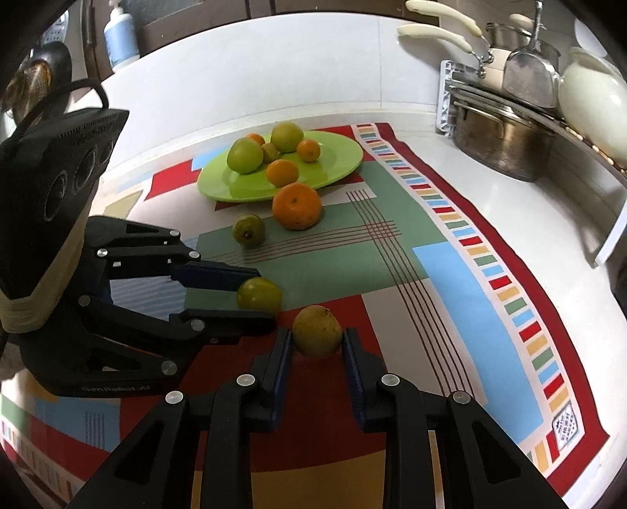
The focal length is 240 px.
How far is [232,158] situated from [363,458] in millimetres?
326

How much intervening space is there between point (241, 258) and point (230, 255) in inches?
0.49

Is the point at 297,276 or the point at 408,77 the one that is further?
the point at 408,77

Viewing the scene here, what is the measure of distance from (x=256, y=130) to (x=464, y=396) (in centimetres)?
44.1

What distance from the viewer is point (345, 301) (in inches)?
6.35

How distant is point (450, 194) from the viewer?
0.794 ft

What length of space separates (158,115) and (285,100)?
236 millimetres

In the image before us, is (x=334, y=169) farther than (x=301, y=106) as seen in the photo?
No

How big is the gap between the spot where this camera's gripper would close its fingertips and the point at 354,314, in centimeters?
3.4

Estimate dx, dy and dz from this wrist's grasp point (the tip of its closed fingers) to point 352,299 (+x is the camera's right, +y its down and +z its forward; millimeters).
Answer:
(23, -16, 32)

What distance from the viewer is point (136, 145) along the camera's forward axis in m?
0.319

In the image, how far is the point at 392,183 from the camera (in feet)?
0.858

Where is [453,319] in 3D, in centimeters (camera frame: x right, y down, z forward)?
(9.2, 3.4, 14.2)

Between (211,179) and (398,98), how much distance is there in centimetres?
37.6

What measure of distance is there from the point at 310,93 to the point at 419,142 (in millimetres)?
211

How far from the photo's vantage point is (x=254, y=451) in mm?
99

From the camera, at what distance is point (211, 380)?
0.128 meters

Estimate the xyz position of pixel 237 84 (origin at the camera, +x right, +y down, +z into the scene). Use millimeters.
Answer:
(-134, -311, 301)

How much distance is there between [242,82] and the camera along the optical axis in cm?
30.0

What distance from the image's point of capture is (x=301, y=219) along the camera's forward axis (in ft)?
0.643

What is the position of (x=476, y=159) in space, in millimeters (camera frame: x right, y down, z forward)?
(270, -187, 312)

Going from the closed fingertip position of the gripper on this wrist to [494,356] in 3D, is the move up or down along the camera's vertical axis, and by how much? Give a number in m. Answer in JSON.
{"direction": "down", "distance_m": 0.021}

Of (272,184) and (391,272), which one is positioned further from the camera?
(272,184)

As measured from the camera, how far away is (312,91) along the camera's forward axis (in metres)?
0.338

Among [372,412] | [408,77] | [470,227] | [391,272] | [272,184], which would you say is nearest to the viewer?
[372,412]

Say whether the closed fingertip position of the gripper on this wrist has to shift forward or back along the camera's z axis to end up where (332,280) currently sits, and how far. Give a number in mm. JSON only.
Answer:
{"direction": "forward", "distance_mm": 45}

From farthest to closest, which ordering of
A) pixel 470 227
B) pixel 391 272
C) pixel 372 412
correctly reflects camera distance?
pixel 470 227 > pixel 391 272 > pixel 372 412
